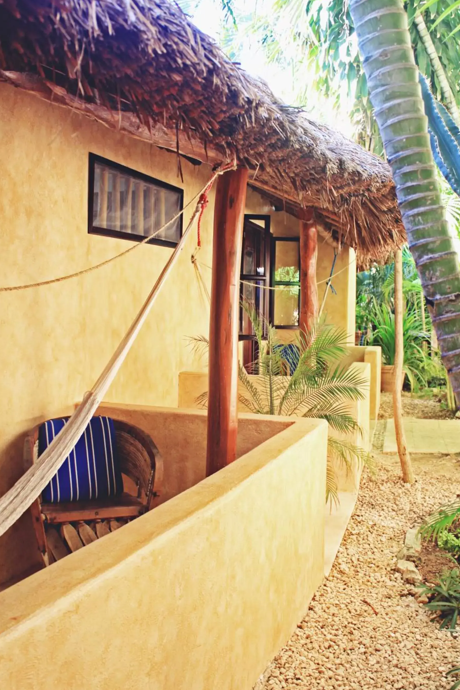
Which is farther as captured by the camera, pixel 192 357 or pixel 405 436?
pixel 405 436

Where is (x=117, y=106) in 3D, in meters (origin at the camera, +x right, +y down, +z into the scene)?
(-0.44, -0.94, 2.46)

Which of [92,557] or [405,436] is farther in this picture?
[405,436]

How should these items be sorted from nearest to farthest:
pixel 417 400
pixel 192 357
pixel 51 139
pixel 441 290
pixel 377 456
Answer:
pixel 441 290 < pixel 51 139 < pixel 192 357 < pixel 377 456 < pixel 417 400

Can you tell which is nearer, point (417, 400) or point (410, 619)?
point (410, 619)

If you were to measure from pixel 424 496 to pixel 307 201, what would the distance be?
237cm

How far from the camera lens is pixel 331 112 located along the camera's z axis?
25.4 feet

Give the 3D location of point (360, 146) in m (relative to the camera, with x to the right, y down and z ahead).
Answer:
(1.00, -1.52, 4.80)

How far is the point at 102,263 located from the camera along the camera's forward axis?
283 centimetres

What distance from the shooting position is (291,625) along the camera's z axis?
2613mm

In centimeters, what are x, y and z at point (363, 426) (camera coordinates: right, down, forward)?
(109, 67, 513)

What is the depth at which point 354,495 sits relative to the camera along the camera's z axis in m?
4.53

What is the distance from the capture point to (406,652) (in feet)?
8.38

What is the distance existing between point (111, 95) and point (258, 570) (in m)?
1.84

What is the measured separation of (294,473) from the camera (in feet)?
8.51

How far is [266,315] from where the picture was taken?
21.1 feet

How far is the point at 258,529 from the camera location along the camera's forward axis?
2204mm

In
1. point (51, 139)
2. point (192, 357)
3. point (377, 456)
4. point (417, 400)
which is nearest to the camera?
point (51, 139)

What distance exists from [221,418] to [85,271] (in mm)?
950

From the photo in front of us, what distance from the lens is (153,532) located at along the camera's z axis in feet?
5.29

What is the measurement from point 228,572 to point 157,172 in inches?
116

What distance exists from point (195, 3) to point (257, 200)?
9.03 metres

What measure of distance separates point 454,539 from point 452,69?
482 centimetres
